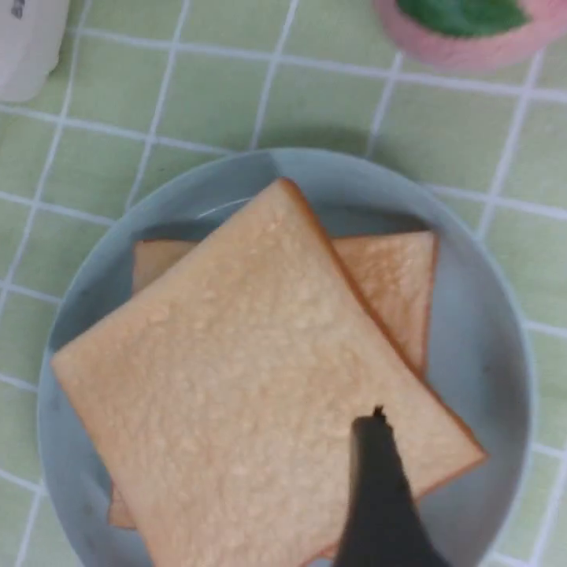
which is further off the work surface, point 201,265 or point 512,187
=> It's point 201,265.
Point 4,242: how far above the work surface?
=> It's 0.0 cm up.
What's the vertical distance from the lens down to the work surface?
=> The camera is at 26.7 cm.
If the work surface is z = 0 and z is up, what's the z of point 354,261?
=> It's 2.1 cm up.
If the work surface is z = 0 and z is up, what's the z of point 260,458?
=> It's 3.4 cm up.
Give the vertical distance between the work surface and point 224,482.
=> It's 3.4 cm up.
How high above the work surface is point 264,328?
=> It's 3.5 cm up.
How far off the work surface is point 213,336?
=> It's 3.4 cm up.
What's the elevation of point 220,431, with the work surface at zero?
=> It's 3.4 cm up.
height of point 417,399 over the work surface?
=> Its height is 3.5 cm.
